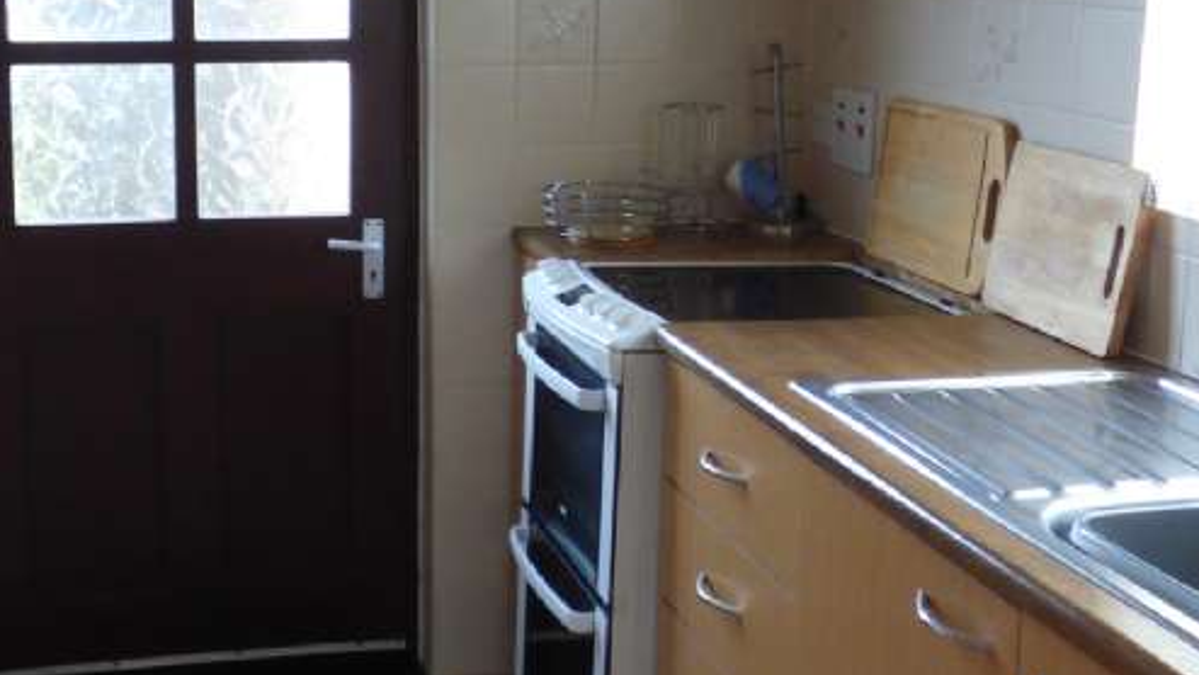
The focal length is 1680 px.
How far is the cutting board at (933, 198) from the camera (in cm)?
281.8
